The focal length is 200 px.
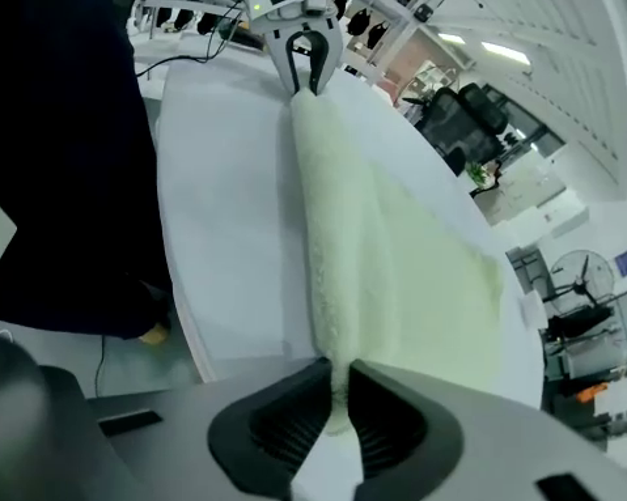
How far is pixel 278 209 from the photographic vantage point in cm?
15.3

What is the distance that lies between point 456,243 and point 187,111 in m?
0.35

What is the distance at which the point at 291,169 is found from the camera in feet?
0.58

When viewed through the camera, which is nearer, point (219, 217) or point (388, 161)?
point (219, 217)

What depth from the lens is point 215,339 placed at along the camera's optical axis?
0.315ft

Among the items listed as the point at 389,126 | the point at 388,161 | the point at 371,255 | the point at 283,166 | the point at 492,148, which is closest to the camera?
the point at 371,255

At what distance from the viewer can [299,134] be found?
0.18 m

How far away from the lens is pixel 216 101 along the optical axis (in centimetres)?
19.6

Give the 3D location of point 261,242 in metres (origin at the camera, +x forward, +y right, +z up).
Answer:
(0.134, -0.036, 0.005)

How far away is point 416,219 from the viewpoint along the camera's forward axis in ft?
0.67

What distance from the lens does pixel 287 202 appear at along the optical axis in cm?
16.2

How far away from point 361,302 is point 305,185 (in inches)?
4.05

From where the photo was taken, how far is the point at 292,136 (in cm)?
19.9

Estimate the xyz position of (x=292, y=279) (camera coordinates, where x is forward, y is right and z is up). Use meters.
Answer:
(0.136, -0.015, -0.020)

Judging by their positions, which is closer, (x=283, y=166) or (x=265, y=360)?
(x=265, y=360)

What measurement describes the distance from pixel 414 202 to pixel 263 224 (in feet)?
0.60

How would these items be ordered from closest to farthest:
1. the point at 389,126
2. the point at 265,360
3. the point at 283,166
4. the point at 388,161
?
1. the point at 265,360
2. the point at 283,166
3. the point at 388,161
4. the point at 389,126

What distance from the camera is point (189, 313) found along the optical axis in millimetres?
98

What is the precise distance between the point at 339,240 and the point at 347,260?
0.02 meters

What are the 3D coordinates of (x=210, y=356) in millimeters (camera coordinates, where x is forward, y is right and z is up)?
(92, -56, -55)

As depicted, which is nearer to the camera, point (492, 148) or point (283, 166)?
point (283, 166)

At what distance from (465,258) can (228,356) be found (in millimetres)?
278

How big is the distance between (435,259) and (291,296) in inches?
6.06
